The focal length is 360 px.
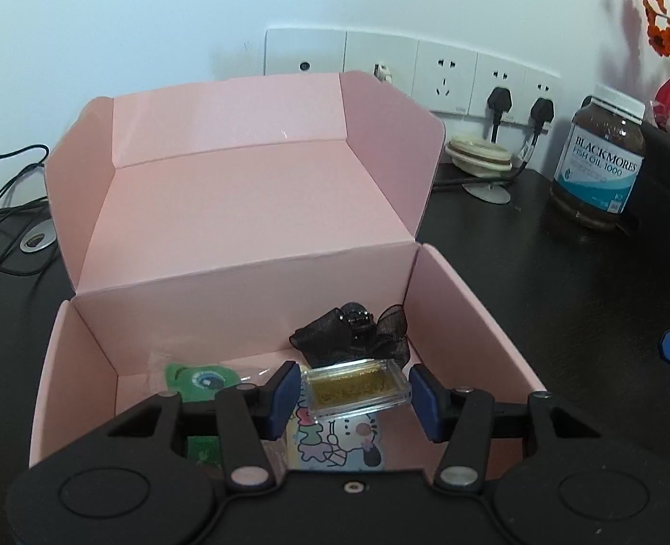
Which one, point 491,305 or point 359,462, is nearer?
point 359,462

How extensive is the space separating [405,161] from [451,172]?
0.26 m

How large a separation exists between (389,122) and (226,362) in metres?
0.16

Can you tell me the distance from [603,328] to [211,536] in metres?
0.28

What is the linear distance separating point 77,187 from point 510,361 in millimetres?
206

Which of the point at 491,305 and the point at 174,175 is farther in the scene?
the point at 491,305

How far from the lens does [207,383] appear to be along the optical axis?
5.82 inches

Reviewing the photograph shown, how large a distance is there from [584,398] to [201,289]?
0.704ft

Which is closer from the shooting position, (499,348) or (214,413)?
(214,413)

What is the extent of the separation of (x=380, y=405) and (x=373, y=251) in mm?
68

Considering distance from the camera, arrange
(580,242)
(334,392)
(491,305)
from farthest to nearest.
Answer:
(580,242) > (491,305) > (334,392)

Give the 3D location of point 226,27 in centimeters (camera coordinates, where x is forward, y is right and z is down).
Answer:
(29.4, -11.5, -25.4)

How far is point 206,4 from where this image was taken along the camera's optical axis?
272 mm

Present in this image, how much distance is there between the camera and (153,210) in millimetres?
167

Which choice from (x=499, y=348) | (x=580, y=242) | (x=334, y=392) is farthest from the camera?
(x=580, y=242)

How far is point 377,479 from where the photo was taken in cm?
5.8

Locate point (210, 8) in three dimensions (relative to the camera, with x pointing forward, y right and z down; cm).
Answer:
(27.6, -13.2, -27.1)

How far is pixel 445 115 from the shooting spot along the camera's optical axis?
0.41 m

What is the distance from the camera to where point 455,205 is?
33.7 cm

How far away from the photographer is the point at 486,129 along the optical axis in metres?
0.43

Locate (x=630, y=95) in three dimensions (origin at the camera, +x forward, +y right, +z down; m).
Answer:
(0.429, 0.541, -0.340)

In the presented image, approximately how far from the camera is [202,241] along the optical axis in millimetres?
153

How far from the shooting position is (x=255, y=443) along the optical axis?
2.77 inches
